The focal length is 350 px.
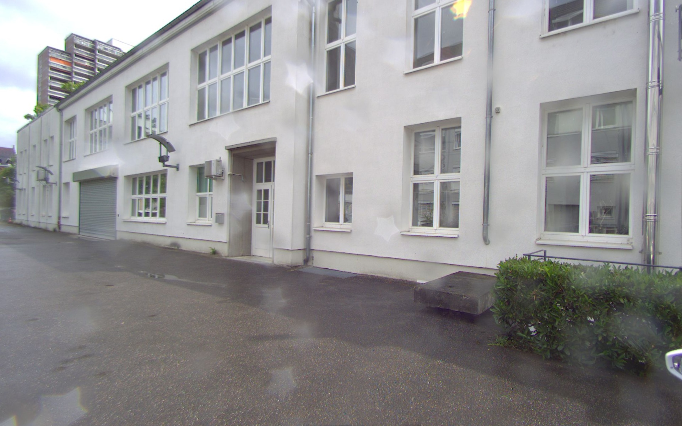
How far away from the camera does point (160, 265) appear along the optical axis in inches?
372

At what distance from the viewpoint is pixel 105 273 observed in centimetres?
816

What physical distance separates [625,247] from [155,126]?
55.1 feet

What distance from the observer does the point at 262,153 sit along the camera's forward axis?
11549mm

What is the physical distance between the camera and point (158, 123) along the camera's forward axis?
15.6m

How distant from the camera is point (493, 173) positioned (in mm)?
6819

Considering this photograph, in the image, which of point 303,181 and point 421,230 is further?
point 303,181

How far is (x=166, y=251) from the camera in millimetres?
11987

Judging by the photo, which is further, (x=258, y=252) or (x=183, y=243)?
(x=183, y=243)

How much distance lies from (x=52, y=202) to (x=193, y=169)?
1957cm

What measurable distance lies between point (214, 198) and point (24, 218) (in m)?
30.8

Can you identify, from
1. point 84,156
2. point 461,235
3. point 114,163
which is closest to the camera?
point 461,235

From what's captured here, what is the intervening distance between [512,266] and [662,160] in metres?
3.53

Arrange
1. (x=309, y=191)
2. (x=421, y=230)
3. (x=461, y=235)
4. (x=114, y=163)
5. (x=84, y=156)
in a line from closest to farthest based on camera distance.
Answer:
(x=461, y=235)
(x=421, y=230)
(x=309, y=191)
(x=114, y=163)
(x=84, y=156)

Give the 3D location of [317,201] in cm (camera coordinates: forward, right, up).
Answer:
(1001, -74, 40)

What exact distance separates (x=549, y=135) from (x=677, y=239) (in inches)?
108

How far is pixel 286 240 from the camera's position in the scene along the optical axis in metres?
9.69

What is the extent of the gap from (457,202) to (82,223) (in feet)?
76.6

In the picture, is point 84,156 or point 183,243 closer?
point 183,243

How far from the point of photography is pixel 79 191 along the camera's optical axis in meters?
22.0

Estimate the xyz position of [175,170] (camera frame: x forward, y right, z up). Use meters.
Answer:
(13.84, -6.67, 1.70)

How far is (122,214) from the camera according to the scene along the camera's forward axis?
57.3 feet

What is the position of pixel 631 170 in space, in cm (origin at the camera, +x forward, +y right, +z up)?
(556, 457, 68)
